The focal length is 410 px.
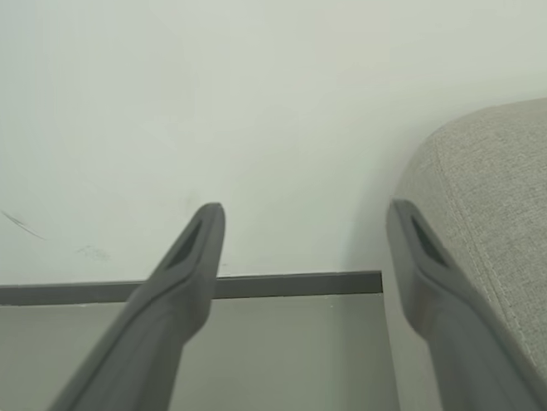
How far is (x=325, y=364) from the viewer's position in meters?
0.535

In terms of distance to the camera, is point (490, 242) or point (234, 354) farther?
point (234, 354)

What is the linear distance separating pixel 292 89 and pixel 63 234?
39.5 centimetres

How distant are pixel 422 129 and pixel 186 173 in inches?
10.82

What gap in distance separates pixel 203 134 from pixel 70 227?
0.855ft

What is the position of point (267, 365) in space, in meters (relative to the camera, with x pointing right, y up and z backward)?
(-0.007, -0.213, -0.545)

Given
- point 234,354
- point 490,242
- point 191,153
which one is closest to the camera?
point 490,242

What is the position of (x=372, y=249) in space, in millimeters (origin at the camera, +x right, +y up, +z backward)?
(135, -59, -550)

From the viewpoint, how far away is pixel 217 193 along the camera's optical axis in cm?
51.1

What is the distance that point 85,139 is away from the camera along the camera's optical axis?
47.8 cm

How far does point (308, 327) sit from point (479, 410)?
1.779 ft

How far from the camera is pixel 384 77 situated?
1.300 ft

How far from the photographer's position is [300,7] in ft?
1.192

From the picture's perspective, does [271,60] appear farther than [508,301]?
Yes

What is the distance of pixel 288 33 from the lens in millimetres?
379

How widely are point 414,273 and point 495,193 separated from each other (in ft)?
0.658

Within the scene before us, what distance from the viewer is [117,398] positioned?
62 mm

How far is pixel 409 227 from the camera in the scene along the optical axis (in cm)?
9.0

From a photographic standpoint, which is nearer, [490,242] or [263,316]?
[490,242]

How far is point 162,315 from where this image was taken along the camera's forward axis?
76 mm

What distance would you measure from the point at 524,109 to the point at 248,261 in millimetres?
390

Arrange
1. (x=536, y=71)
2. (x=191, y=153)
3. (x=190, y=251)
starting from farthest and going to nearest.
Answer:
1. (x=191, y=153)
2. (x=536, y=71)
3. (x=190, y=251)

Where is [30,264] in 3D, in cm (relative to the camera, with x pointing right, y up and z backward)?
(-37.6, -9.1, -63.5)
